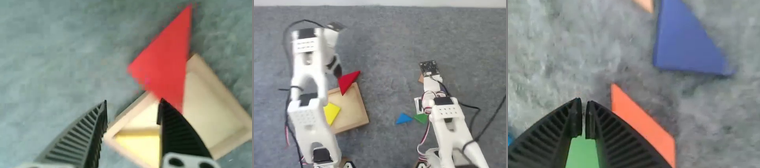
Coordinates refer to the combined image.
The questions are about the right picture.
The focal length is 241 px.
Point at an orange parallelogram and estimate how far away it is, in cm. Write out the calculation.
Position in the image: (643, 124)
Edge pixels: (611, 94), (675, 154)
Apparent size = sqrt((675 - 611)^2 + (154 - 94)^2) = 88 px
Physical size: about 5.1 cm
Depth = focal length * physical size / apparent size = 241 * 5.1 / 88 = 14.0 cm
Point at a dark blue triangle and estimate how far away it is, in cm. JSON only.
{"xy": [683, 38], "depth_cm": 13.5}
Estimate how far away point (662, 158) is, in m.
0.089
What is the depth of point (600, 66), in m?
0.143
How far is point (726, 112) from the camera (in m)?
0.147
